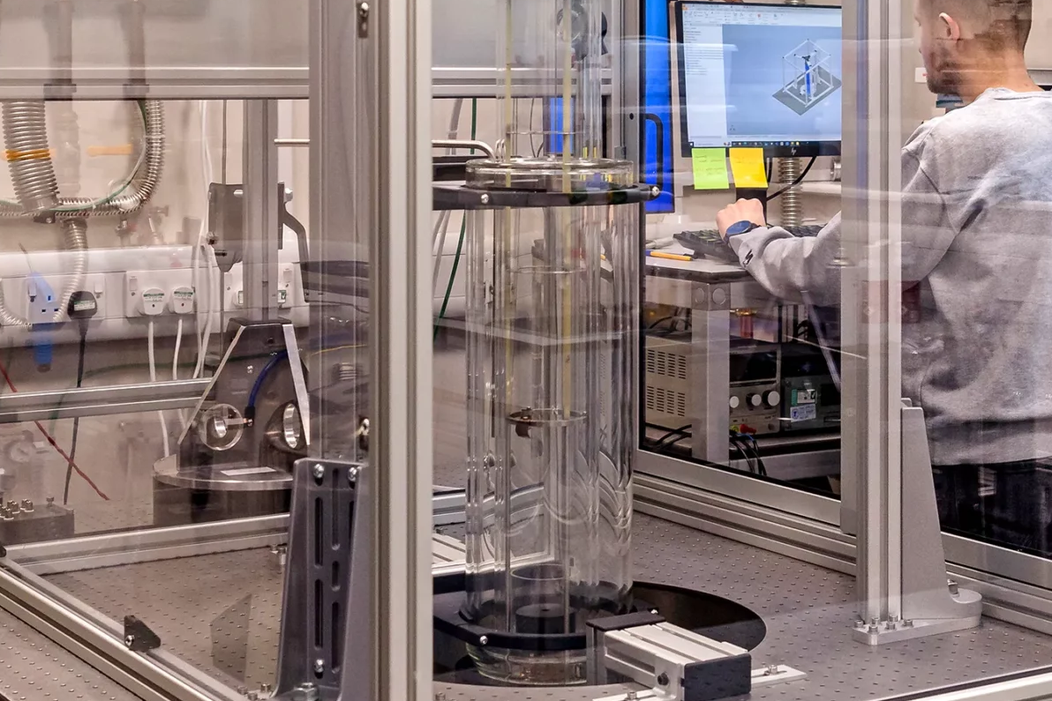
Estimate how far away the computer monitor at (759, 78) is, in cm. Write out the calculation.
Endpoints: (677, 70), (843, 70)
Real size ≈ 13.8 cm
Size in the image = 843 - 677 = 166 px
Focal length ≈ 1860 px
Distance from the camera = focal length × real size / size in the image = 1860 × 13.8 / 166 = 154.6 cm
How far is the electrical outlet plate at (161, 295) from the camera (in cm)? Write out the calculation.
Endpoints: (126, 293), (196, 291)
Real size ≈ 6.1 cm
Size in the image = √((196 - 126)² + (293 - 291)²) = 70 px
Distance from the camera = focal length × real size / size in the image = 1860 × 6.1 / 70 = 162.1 cm
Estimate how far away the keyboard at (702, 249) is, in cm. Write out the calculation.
Endpoints: (673, 238), (734, 250)
Real size ≈ 5.3 cm
Size in the image = √((734 - 673)² + (250 - 238)²) = 62 px
Distance from the camera = focal length × real size / size in the image = 1860 × 5.3 / 62 = 159.0 cm
